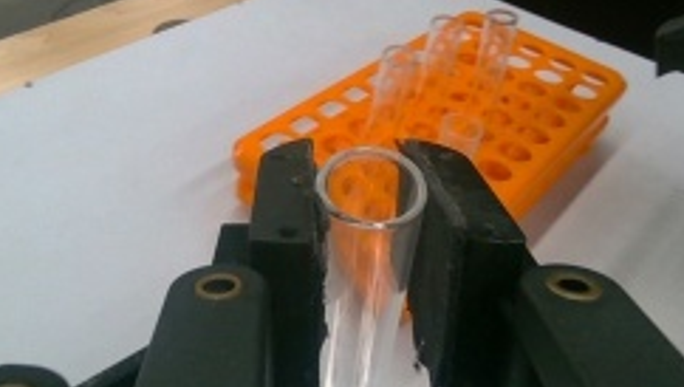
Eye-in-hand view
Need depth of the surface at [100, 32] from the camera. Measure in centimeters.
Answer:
49.8cm
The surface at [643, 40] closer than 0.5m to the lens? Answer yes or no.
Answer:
no
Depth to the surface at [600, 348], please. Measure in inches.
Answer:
2.5in
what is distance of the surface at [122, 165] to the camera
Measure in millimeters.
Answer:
353mm
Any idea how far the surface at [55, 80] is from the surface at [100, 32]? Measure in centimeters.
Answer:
10.7cm
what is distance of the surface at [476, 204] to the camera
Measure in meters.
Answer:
0.086m
